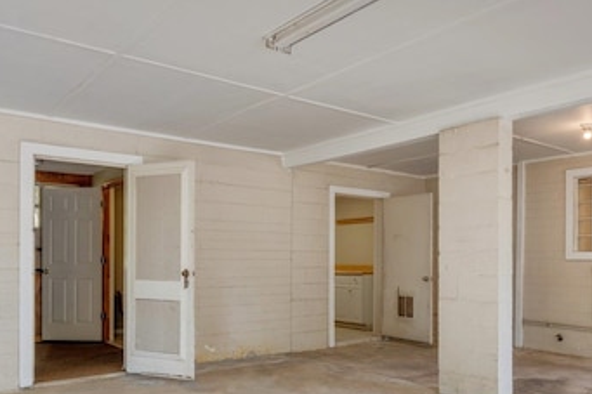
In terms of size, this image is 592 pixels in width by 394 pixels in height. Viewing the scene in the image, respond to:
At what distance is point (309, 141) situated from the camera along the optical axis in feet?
20.2

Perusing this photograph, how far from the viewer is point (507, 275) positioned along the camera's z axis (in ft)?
13.6

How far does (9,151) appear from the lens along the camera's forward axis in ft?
17.6

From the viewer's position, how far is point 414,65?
12.0 feet

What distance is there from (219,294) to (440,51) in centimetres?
394

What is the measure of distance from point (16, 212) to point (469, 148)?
4.09m

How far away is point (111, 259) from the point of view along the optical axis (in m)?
8.04

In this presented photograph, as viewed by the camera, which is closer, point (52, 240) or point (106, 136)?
point (106, 136)

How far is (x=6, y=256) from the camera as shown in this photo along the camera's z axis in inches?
207

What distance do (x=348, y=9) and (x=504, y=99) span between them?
1.87m

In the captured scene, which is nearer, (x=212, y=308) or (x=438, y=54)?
(x=438, y=54)

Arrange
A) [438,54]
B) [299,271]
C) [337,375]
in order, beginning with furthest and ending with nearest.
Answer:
[299,271], [337,375], [438,54]

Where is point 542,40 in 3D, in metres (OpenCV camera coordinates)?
(1.48, -0.94, 3.13)

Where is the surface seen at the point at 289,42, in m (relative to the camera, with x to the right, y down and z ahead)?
(-0.02, -0.90, 3.36)

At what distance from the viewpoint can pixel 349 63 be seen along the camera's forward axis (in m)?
3.71

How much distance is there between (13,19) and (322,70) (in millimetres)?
1792

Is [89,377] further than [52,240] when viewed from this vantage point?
No

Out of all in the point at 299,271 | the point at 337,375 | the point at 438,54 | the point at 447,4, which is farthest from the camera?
the point at 299,271

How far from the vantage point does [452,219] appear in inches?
178

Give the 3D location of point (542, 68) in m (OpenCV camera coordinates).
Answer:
(1.70, -0.88, 3.57)

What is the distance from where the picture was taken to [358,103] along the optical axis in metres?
4.60

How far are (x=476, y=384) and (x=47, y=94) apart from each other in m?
4.20

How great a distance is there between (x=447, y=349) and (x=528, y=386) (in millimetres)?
1008
